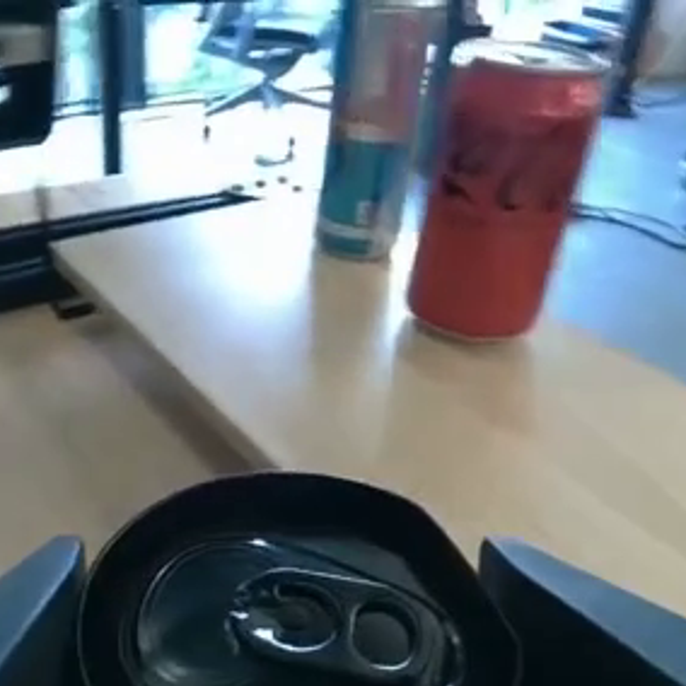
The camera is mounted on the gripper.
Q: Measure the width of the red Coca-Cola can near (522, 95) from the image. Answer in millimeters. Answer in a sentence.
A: From the image, the width of the red Coca-Cola can near (522, 95) is estimated at 57 mm.
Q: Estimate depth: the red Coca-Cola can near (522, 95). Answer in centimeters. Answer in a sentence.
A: Looking through the camera, the red Coca-Cola can near (522, 95) is about 30.2 cm away.
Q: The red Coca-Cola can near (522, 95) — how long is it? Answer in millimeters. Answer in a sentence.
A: In real life, the red Coca-Cola can near (522, 95) is about 122 mm long.
